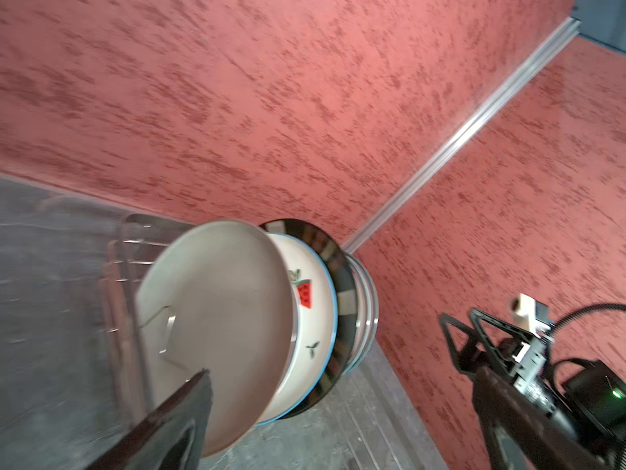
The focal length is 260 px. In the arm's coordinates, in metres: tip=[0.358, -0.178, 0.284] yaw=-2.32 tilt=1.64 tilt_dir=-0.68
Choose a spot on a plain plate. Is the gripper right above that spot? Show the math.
Plain plate: pixel (213, 326)
Going straight down, the gripper lands: below the picture
Offset right in the picture: about -0.025 m
Offset up in the picture: about 0.149 m
Picture right, in the arm's axes = (cos(yaw), sin(yaw)) = (cos(-2.32), sin(-2.32)) = (-0.681, -0.732)
Picture up, in the arm's axes = (-sin(yaw), cos(yaw)) = (0.732, -0.681)
Move = offset right * picture right + offset up * picture up = -0.025 * (-0.681, -0.732) + 0.149 * (0.732, -0.681) = (0.126, -0.083) m
New position = tip + move = (0.358, -0.178) + (0.126, -0.083) = (0.484, -0.261) m
Distance to move = sqrt(0.126^2 + (-0.083)^2) = 0.151 m
Lined up (within 0.02 m)? 0.151 >= 0.02, so no
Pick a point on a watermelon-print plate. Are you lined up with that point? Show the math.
Watermelon-print plate: pixel (313, 310)
Going straight down, the gripper lands: below the picture
Offset right in the picture: about 0.055 m
Offset up in the picture: about 0.196 m
Picture right, in the arm's axes = (cos(yaw), sin(yaw)) = (cos(-2.32), sin(-2.32)) = (-0.681, -0.732)
Picture up, in the arm's axes = (-sin(yaw), cos(yaw)) = (0.732, -0.681)
Move = offset right * picture right + offset up * picture up = 0.055 * (-0.681, -0.732) + 0.196 * (0.732, -0.681) = (0.106, -0.174) m
New position = tip + move = (0.358, -0.178) + (0.106, -0.174) = (0.464, -0.352) m
Distance to move = sqrt(0.106^2 + (-0.174)^2) = 0.204 m
Lined up (within 0.02 m)? 0.204 >= 0.02, so no
